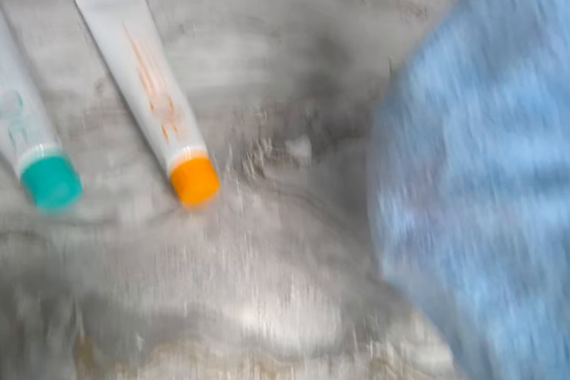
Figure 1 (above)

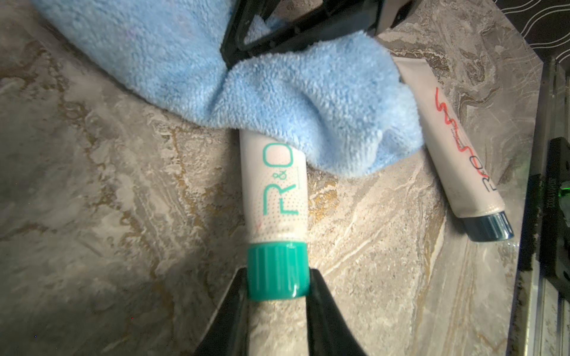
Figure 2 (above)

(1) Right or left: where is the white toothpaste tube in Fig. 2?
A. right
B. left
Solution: A
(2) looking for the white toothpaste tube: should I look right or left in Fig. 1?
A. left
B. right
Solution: A
